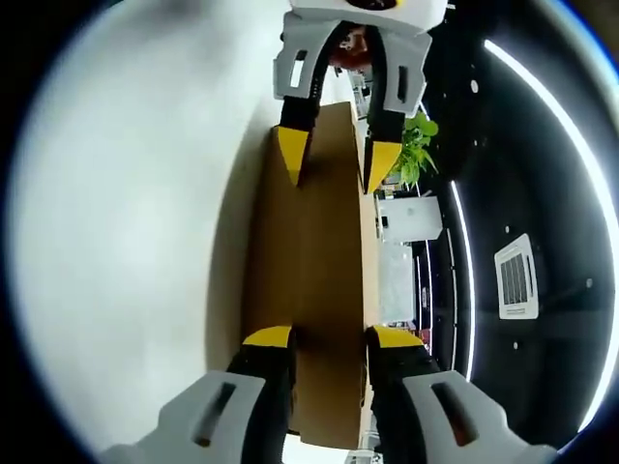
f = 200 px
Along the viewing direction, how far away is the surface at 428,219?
It's about 459.6 centimeters away.
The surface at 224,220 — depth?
About 14.6 centimeters from the camera.
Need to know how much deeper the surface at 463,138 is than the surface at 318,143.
The surface at 463,138 is 266.8 centimeters farther back.
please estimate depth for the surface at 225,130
The surface at 225,130 sits about 14.4 centimeters away.
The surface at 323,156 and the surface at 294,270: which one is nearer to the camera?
The surface at 294,270 is nearer.
